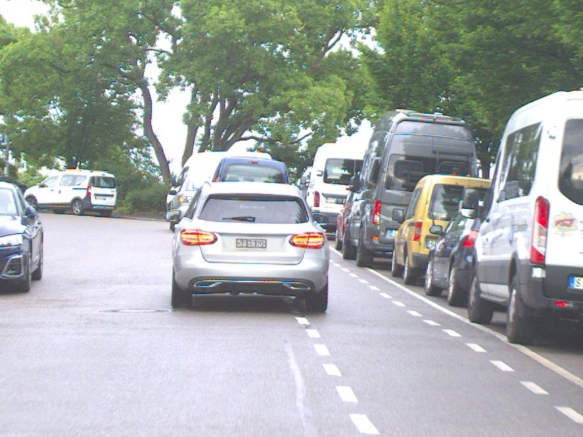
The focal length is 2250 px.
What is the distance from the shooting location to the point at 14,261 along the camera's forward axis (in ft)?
91.9

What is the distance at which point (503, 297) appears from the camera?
25113 millimetres

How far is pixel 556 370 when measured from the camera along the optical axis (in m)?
19.2

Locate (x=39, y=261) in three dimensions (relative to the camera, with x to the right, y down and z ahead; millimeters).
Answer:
(-3140, 534, 28065)

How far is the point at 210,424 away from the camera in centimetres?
1363

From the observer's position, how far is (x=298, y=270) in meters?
24.3

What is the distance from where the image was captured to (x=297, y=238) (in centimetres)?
2441

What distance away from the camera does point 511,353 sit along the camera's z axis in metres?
21.1

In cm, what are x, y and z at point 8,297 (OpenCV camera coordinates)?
(-342, 95, 2736)

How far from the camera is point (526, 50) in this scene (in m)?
30.9

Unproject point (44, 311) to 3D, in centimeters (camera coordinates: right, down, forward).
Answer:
(-266, 99, 2425)

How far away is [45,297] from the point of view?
2715cm
